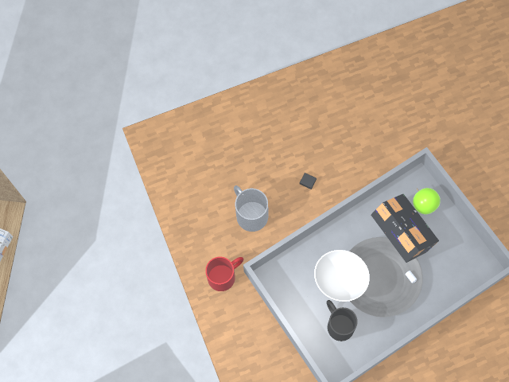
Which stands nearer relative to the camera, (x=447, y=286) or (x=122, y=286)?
(x=447, y=286)

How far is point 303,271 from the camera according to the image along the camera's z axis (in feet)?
7.911

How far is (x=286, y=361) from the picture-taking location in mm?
2335

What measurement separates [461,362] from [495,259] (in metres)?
0.298

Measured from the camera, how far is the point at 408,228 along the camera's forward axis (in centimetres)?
235.4

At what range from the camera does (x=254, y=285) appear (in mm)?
2383

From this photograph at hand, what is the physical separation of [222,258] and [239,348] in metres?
0.242

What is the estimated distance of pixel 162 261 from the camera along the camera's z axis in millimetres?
3090

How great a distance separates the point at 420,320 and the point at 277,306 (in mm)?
386

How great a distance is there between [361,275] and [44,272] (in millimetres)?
1242

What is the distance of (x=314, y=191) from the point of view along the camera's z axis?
2.490 m

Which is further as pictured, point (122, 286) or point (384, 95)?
point (122, 286)

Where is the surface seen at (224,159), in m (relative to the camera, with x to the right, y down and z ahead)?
(-0.084, -0.089, 2.526)

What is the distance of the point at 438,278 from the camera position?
2399mm

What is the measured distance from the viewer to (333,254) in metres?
2.368

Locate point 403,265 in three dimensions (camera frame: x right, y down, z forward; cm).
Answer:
(40.1, 20.0, 240.5)

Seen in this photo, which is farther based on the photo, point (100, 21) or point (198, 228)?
point (100, 21)
